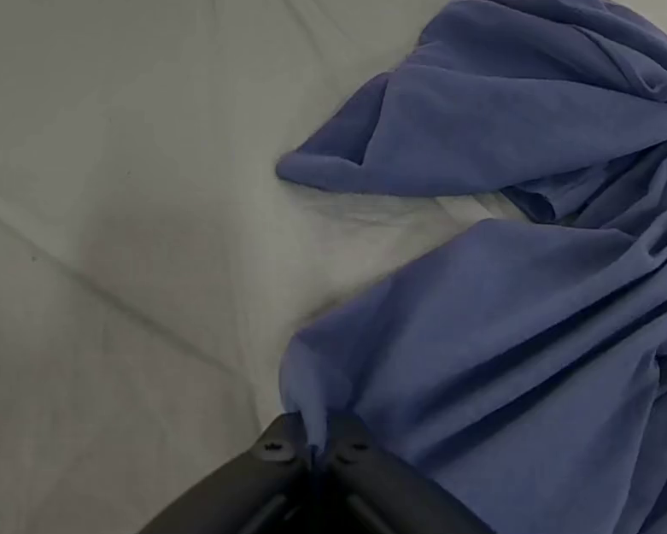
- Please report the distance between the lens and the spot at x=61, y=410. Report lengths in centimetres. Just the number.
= 11.3
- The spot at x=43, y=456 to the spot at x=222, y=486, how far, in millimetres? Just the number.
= 62
